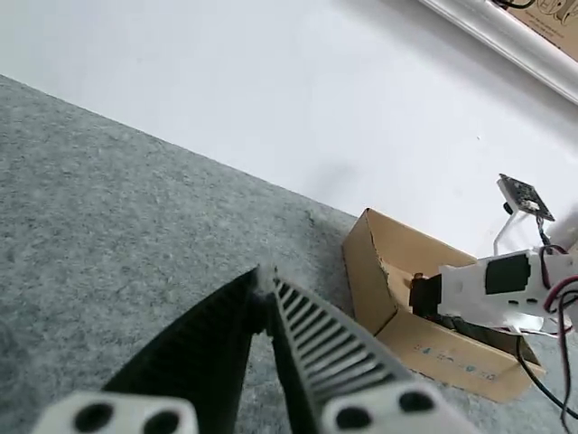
Tell me how far into the scene the white wall at [272, 108] sits, measured from the camera. Give it in millimetres.
=> About 438 millimeters
How long would a straight line from the white wall at [272, 108] to the box at [379, 281] be, in millimetres?
=> About 219 millimeters
I want the one farther from the camera, the surface at [430, 359] or the surface at [208, 30].
=> The surface at [208, 30]
The surface at [37, 236] or the surface at [498, 21], which one's closer?
=> The surface at [37, 236]
Give me the difference in range between the surface at [330, 122] and the box at [379, 281], the first being farther. Give it in millimetres.
=> About 118 millimeters
